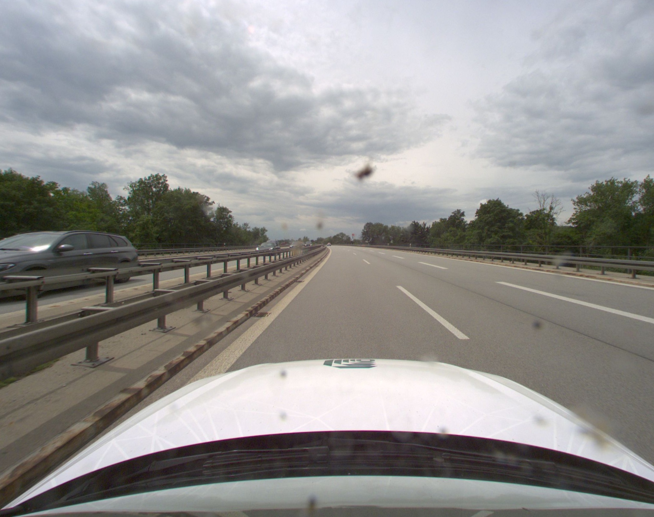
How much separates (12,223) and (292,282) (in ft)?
97.2

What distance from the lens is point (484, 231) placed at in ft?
160

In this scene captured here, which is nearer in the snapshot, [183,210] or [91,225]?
[91,225]

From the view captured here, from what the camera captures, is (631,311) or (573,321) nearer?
(573,321)

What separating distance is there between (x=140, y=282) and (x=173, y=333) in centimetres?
534

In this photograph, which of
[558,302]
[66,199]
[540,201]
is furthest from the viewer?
[540,201]

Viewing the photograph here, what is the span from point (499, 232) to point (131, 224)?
69.3m

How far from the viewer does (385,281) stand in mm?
11545

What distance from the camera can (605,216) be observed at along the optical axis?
55.4m

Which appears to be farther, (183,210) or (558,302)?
(183,210)

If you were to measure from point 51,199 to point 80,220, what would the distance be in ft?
19.6

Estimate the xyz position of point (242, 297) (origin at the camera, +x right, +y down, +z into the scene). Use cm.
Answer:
(-203, 93, 788)

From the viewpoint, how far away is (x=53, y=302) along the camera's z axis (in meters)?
6.14

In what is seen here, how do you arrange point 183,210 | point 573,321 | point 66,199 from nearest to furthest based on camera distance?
point 573,321 → point 66,199 → point 183,210

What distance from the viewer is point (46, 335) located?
2.84 m

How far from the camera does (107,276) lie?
572 centimetres

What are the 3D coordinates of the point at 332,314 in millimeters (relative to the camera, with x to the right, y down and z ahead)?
(124, 1127, 6513)

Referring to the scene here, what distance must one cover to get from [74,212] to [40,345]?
4295cm

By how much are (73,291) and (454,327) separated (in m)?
8.36

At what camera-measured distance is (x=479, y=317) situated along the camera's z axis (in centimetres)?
592

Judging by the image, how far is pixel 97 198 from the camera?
60483 mm

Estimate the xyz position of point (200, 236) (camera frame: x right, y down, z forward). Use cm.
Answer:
(-2442, -437, 6281)

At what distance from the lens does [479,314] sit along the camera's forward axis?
6188mm
